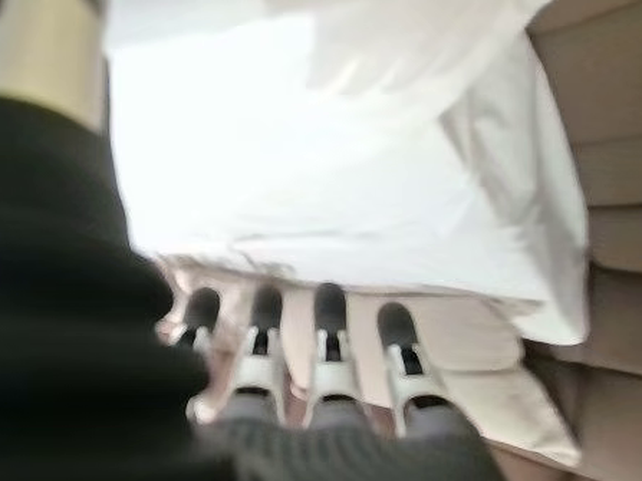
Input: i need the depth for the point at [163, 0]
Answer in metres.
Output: 0.282
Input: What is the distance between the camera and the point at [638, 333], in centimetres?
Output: 89.3
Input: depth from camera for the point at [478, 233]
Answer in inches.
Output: 23.6
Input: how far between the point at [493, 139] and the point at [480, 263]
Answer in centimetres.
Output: 19.2
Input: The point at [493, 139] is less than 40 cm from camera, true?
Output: No.
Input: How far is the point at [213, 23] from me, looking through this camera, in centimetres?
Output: 29.8
